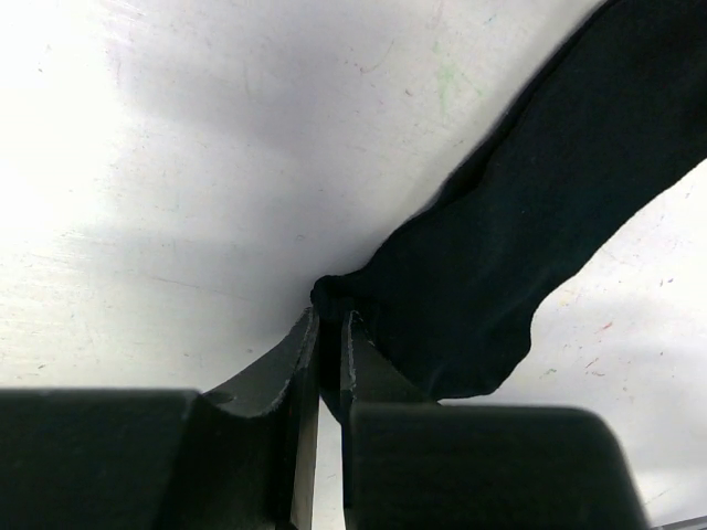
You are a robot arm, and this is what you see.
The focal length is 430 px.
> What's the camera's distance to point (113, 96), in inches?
4.1 inches
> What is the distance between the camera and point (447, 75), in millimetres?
130 millimetres
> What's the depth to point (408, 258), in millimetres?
158 millimetres
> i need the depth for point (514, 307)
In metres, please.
0.191 metres
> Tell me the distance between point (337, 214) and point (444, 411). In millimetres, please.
113 millimetres
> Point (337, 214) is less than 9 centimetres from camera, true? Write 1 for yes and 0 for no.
0
